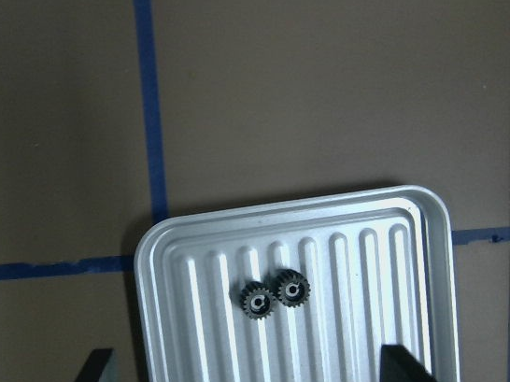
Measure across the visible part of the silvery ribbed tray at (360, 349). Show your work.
Real size ≈ 20.2 cm
Opposite edges: (145, 346), (456, 303)
Size in the image = √((456 - 145)² + (346 - 303)²) = 314 px
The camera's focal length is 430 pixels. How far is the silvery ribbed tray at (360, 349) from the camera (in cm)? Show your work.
Distance = focal length · real size / size in the image = 430 · 20.2 / 314 = 27.7 cm
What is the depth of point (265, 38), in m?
0.27
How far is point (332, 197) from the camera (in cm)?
27.1
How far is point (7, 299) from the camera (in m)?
0.27
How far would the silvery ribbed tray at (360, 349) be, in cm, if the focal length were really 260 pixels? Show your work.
Distance = focal length · real size / size in the image = 260 · 20.2 / 314 = 16.7 cm
